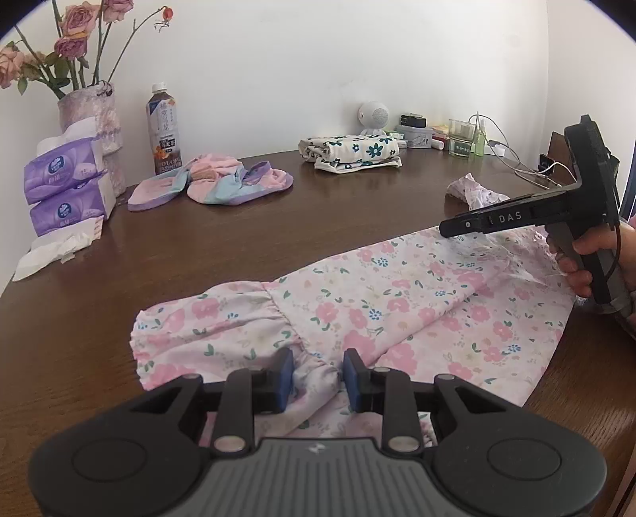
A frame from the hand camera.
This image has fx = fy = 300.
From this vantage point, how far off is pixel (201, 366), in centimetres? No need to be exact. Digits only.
14

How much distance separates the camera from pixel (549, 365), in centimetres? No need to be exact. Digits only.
16

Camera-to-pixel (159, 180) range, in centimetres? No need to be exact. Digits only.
47

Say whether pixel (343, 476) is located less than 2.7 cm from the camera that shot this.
no

